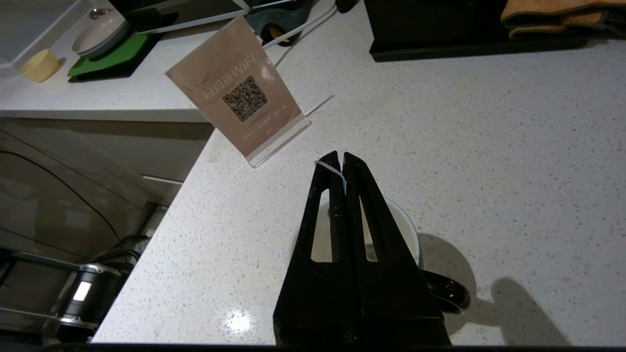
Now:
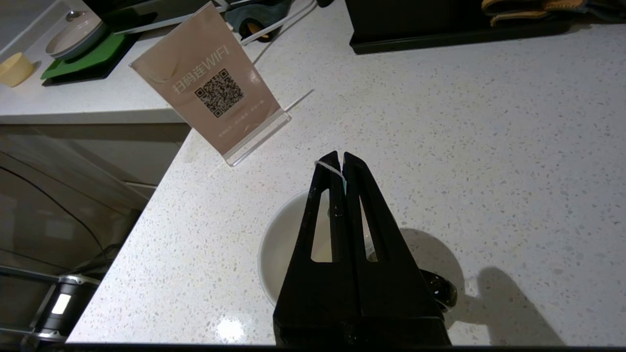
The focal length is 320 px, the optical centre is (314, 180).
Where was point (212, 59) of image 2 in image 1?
[240, 67]
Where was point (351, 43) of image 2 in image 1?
[370, 51]
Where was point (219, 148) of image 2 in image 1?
[242, 150]
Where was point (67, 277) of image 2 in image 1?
[87, 266]
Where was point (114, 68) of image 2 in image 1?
[137, 67]
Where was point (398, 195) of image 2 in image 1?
[415, 202]
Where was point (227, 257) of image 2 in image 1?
[250, 254]
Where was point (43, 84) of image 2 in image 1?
[69, 81]
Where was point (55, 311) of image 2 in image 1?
[76, 297]
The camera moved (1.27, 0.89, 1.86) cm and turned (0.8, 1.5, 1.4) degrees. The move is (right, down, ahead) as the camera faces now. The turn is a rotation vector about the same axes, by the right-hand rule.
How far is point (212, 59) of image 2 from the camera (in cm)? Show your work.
In image 1: (240, 67)
Lens distortion: small
Without the rotation = (240, 67) rotated by (-0.8, -1.5, -1.4) degrees = (229, 73)
Disparity in x = 229 − 212 = 17 px
Pixels from centre = 229 − 314 = -85 px
Depth = (focal length × move right − pixels from centre × move ahead) ÷ disparity = (320 × 1.27 − (-85) × 1.86) ÷ 17 = (406.4 − (-158.1)) ÷ 17 = 564.5 ÷ 17 = 33.2 cm
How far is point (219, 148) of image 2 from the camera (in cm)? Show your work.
In image 1: (242, 150)
Lens distortion: small
Without the rotation = (242, 150) rotated by (-0.8, -1.5, -1.4) degrees = (233, 156)
Disparity in x = 233 − 219 = 14 px
Pixels from centre = 233 − 314 = -81 px
Depth = (focal length × move right − pixels from centre × move ahead) ÷ disparity = (320 × 1.27 − (-81) × 1.86) ÷ 14 = (406.4 − (-150.66)) ÷ 14 = 557.06 ÷ 14 = 39.8 cm
